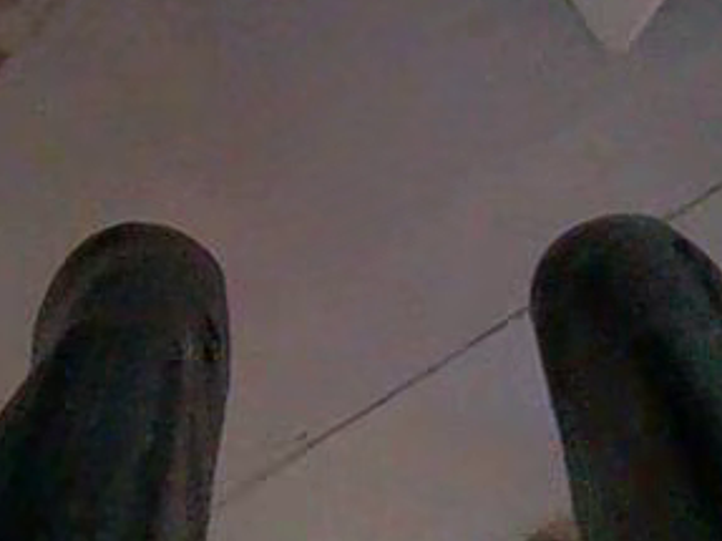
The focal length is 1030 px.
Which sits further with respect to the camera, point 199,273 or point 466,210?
point 466,210

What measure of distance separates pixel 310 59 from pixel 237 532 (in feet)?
1.00

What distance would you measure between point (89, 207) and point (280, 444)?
20.0 cm

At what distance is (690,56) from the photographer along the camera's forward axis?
0.63 metres

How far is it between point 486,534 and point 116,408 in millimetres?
589

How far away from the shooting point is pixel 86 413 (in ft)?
0.22

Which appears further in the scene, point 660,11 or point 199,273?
point 660,11

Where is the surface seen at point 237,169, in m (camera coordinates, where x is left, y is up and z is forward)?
(0.081, 0.066, 0.656)

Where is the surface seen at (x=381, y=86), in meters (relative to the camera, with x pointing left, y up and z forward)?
(-0.012, 0.118, 0.647)

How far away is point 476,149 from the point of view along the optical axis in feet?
2.10

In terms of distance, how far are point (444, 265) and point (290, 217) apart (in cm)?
10.2

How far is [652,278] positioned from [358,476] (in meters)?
0.57

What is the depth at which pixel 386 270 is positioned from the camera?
64.3 centimetres

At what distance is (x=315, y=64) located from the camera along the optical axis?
25.68 inches

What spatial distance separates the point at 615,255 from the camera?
9.1 cm

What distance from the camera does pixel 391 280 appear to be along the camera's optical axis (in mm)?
642

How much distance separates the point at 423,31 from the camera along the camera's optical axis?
2.115 feet

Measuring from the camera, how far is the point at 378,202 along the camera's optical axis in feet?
2.12

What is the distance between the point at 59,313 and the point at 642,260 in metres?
0.05

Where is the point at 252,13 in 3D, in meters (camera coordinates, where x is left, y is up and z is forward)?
(0.072, 0.169, 0.659)
